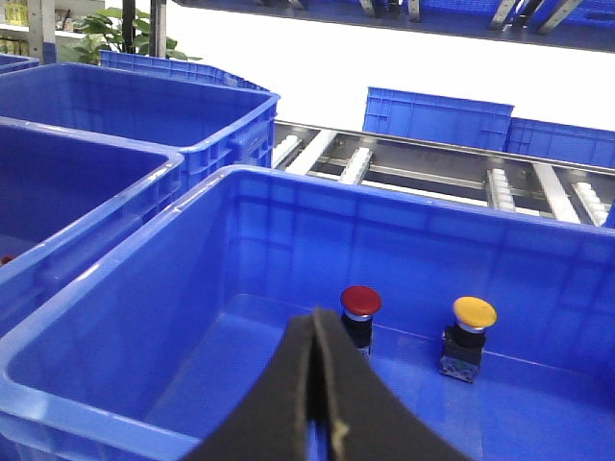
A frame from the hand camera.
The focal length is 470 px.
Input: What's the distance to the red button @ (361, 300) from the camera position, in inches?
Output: 17.0 in.
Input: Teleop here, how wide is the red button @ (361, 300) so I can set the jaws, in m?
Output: 0.036 m.
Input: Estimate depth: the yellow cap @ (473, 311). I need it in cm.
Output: 42.3 cm.
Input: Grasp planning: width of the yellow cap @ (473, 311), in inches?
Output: 1.5 in.
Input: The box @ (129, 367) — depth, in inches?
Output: 13.6 in.
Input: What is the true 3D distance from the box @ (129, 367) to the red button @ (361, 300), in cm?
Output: 20.1 cm.
